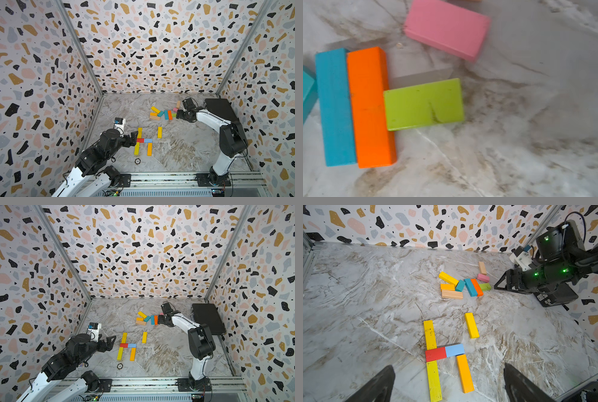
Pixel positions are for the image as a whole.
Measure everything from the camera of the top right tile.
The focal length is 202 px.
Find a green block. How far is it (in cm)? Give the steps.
Location: (423, 104)
Edges: (385, 110), (462, 99)
Apparent span = √((462 − 385)² + (110 − 99)²) = 78 px
True span ≈ 5.9 cm
Depth = focal length × true span ÷ apparent span = 202 × 5.9 ÷ 78 = 15.3 cm
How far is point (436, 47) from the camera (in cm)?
16.0
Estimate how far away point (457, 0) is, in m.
0.16
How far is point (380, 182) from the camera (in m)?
0.17
